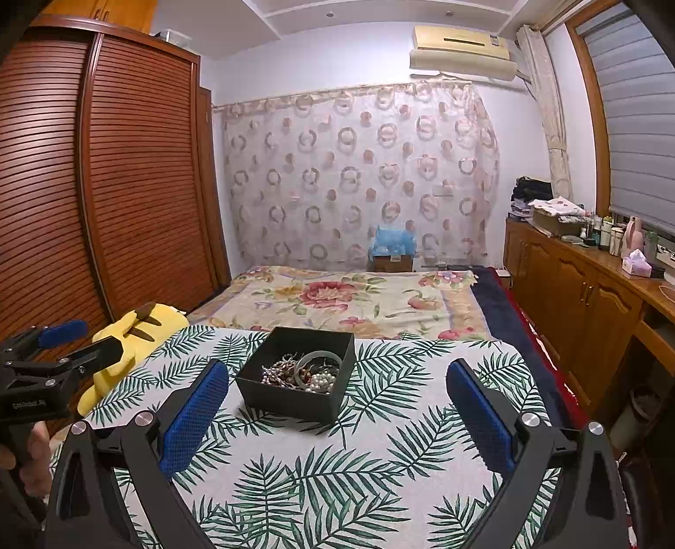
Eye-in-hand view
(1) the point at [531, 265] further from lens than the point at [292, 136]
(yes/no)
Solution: no
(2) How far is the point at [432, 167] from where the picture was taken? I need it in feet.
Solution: From the lens, the point at [432, 167] is about 6.3 feet away.
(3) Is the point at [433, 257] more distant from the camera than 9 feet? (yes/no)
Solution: no
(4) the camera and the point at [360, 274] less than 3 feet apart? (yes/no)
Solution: no
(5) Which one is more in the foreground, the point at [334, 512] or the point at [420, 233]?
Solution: In the comparison between the point at [334, 512] and the point at [420, 233], the closer to the camera is the point at [334, 512].
